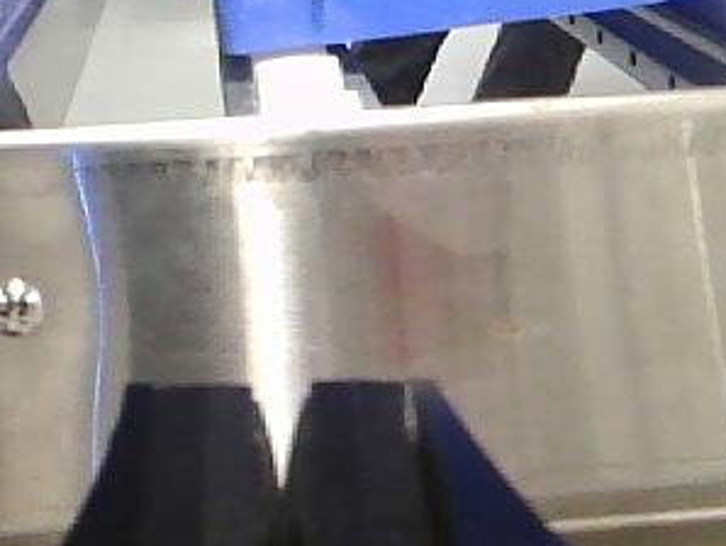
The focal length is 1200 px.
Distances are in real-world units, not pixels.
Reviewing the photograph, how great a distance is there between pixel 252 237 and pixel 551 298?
5.2 centimetres

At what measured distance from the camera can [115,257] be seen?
0.650ft

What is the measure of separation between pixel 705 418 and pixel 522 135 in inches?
2.40

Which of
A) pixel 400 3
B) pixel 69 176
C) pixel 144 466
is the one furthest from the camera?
pixel 400 3

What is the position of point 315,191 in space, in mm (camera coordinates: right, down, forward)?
(-8, -14, 202)

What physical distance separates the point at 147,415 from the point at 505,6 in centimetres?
23.5

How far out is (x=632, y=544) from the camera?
22.8 centimetres

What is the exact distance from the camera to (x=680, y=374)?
0.715 ft

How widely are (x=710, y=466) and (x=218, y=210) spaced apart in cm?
10.0

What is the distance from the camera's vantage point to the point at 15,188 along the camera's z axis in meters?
0.192

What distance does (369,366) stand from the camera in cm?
21.0

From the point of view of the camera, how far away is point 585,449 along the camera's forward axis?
8.69 inches

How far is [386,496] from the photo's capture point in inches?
3.93

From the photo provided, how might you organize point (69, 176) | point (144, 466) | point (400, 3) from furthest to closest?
point (400, 3) → point (69, 176) → point (144, 466)

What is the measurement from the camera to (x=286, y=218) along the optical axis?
20.1 centimetres

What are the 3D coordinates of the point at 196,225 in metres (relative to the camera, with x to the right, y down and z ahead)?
(-0.028, -0.008, 0.199)

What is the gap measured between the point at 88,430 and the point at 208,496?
0.382 ft

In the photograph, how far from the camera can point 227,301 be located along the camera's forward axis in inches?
7.99

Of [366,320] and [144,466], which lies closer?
[144,466]

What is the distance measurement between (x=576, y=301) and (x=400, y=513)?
0.119 meters

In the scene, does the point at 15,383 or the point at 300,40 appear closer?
the point at 15,383

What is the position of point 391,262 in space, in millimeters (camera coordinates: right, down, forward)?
(5, -2, 206)

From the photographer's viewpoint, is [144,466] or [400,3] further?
[400,3]
